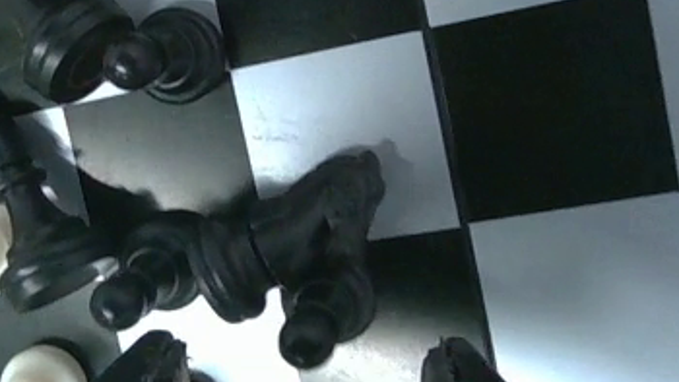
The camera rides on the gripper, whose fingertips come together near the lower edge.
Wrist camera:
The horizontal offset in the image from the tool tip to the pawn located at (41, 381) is 0.047 m left.
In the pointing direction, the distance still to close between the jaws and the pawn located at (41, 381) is 0.024 m.
